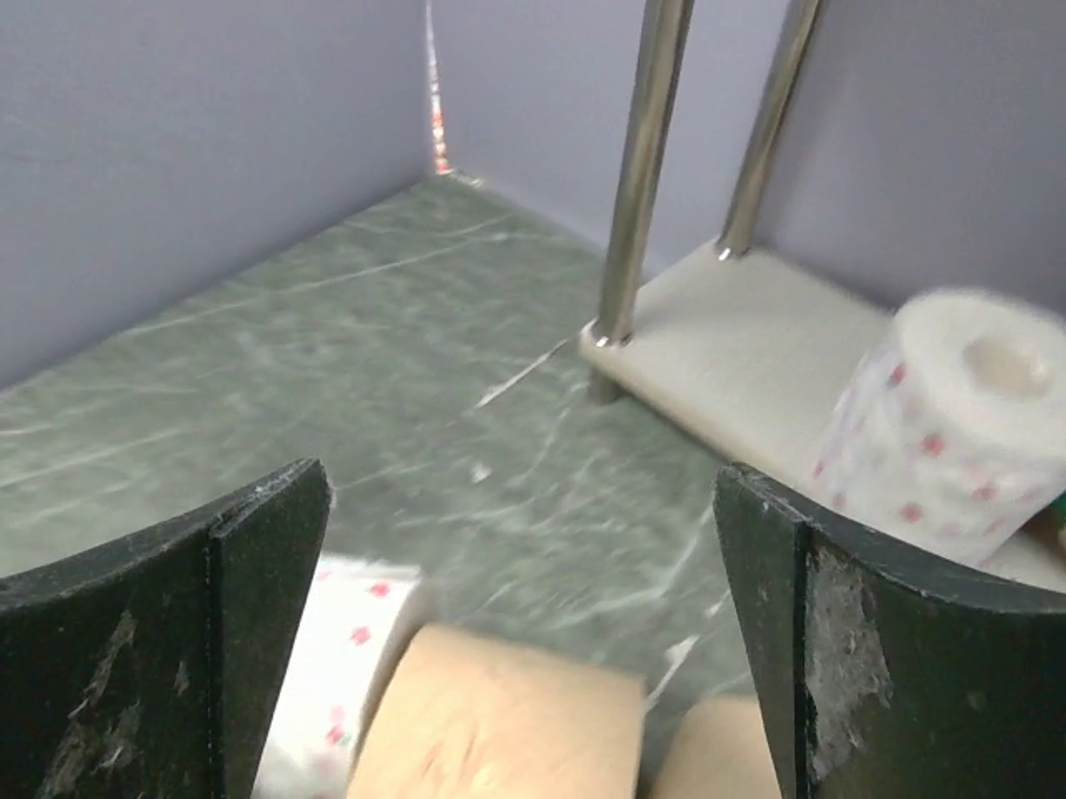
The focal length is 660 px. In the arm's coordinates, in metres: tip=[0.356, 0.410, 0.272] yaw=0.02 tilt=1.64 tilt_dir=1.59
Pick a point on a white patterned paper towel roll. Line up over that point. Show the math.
White patterned paper towel roll: pixel (941, 456)
Going straight down, the gripper lands at: (517, 708)
Offset right in the image ≈ 0.190 m
Offset up in the image ≈ 0.093 m
Image right, in the arm's axes = (cos(yaw), sin(yaw)) = (cos(0.02), sin(0.02)) = (1.000, 0.020)
Image up, in the arm's axes = (-sin(yaw), cos(yaw)) = (-0.020, 1.000)
Move = offset right × image right + offset up × image up = 0.190 × (1.000, 0.020) + 0.093 × (-0.020, 1.000) = (0.188, 0.097) m
New position = tip + move = (0.356, 0.410) + (0.188, 0.097) = (0.544, 0.507) m
Distance to move = √(0.188² + 0.097²) = 0.212 m
Lined up to begin with (within 0.02 m)? 0.212 ≥ 0.02, so no
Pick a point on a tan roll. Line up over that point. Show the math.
Tan roll: pixel (483, 716)
Going straight down, the gripper lands at: (517, 708)
Offset right in the image ≈ -0.014 m
Offset up in the image ≈ -0.004 m
Image right, in the arm's axes = (cos(yaw), sin(yaw)) = (cos(0.02), sin(0.02)) = (1.000, 0.020)
Image up, in the arm's axes = (-sin(yaw), cos(yaw)) = (-0.020, 1.000)
Move = offset right × image right + offset up × image up = -0.014 × (1.000, 0.020) + (-0.004) × (-0.020, 1.000) = (-0.014, -0.004) m
New position = tip + move = (0.356, 0.410) + (-0.014, -0.004) = (0.342, 0.406) m
Distance to move = √((-0.014)² + (-0.004)²) = 0.015 m
Lined up to begin with (within 0.02 m)? 0.015 < 0.02, so yes
